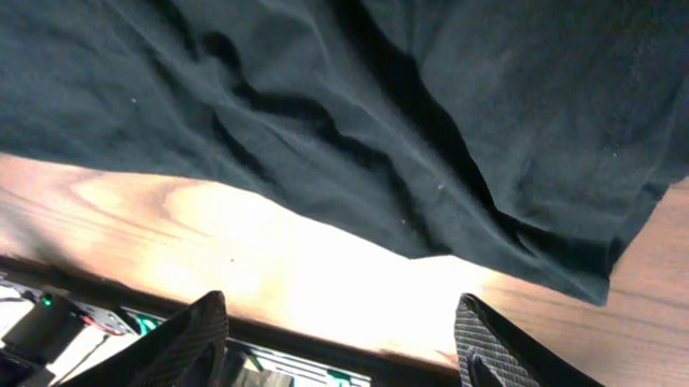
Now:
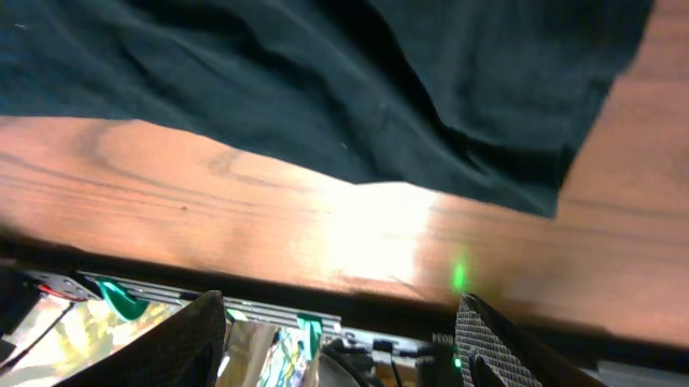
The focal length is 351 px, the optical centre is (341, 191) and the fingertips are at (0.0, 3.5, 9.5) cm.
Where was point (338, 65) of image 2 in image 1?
[405, 152]
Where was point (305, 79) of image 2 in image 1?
[373, 161]
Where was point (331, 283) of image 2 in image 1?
[363, 342]
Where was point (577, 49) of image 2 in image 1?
[633, 160]
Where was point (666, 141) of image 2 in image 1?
out of view
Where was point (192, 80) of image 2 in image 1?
[271, 153]
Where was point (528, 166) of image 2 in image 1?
[576, 253]
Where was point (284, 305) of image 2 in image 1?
[315, 360]
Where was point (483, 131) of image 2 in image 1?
[535, 219]
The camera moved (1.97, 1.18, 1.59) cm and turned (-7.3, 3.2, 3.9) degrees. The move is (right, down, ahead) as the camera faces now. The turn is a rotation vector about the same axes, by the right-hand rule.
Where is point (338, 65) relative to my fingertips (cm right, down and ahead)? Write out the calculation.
Match in image 1: (405, 152)
Lens distortion: small
With the camera's turn undone = (405, 152) rotated by (7.3, -3.2, -3.9) degrees = (382, 103)
Shift in x = 382 - 338 = 44 px
Pixels from centre = 382 - 341 = 41 px
Depth = (focal length * move right - pixels from centre * move ahead) / shift = (351 * 1.97 - 41 * 1.59) / 44 = (691.47 - 65.19) / 44 = 626.28 / 44 = 14.2 cm
Right of the camera = (x - centre x) * depth / focal length = (338 - 341) * 14.2 / 351 = -0.1 cm
Down from the camera = (y - centre y) * depth / focal length = (65 - 191) * 14.2 / 351 = -5.1 cm
From the fingertips = (right, down, depth) - fingertips = (-0.1, -5.1, 14.2) - (0.0, 3.5, 9.5) = (-0.1, -8.6, 4.7) cm
Is that point where the fingertips would close? no
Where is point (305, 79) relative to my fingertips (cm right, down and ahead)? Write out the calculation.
Match in image 1: (373, 161)
Lens distortion: small
With the camera's turn undone = (373, 161) rotated by (7.3, -3.2, -3.9) degrees = (350, 114)
Shift in x = 350 - 305 = 45 px
Pixels from centre = 350 - 341 = 9 px
Depth = (focal length * move right - pixels from centre * move ahead) / shift = (351 * 1.97 - 9 * 1.59) / 45 = (691.47 - 14.31) / 45 = 677.16 / 45 = 15.0 cm
Right of the camera = (x - centre x) * depth / focal length = (305 - 341) * 15.0 / 351 = -1.5 cm
Down from the camera = (y - centre y) * depth / focal length = (79 - 191) * 15.0 / 351 = -4.8 cm
From the fingertips = (right, down, depth) - fingertips = (-1.5, -4.8, 15.0) - (0.0, 3.5, 9.5) = (-1.5, -8.3, 5.5) cm
Is that point where the fingertips would close? no
